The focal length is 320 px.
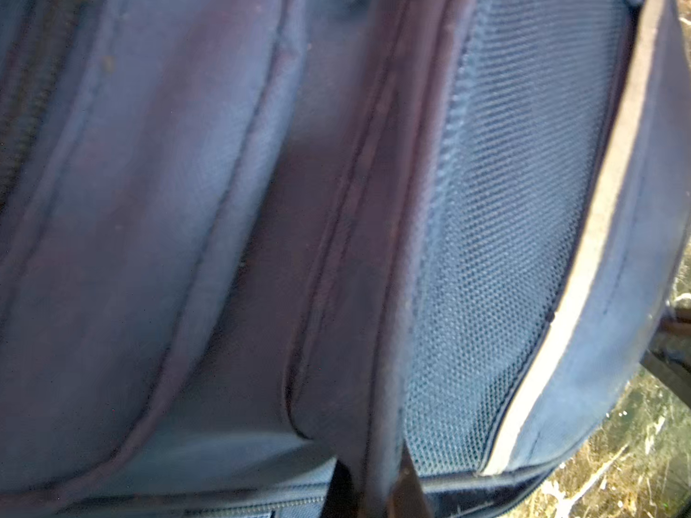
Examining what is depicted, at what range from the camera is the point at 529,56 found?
6.6cm

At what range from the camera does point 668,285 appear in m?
0.119

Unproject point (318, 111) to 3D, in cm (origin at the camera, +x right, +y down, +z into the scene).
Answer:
(-0.6, -3.1, 7.1)

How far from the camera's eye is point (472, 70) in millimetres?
59

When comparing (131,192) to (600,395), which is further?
(600,395)

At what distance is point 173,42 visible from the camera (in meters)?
0.067

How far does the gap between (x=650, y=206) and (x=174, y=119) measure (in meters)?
0.143

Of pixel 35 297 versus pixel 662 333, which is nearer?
pixel 35 297

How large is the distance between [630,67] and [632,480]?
38.9 centimetres

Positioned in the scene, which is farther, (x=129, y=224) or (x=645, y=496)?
(x=645, y=496)

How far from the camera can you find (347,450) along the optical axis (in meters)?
0.071

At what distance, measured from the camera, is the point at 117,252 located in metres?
0.075

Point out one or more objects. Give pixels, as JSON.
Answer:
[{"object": "mesh panel", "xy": [516, 225]}]

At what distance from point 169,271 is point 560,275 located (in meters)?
0.104

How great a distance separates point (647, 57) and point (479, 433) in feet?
0.387

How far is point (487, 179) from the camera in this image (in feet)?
0.224

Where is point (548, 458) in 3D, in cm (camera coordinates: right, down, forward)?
(8.1, 7.4, 11.9)

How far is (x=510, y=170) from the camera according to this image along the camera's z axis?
0.071m
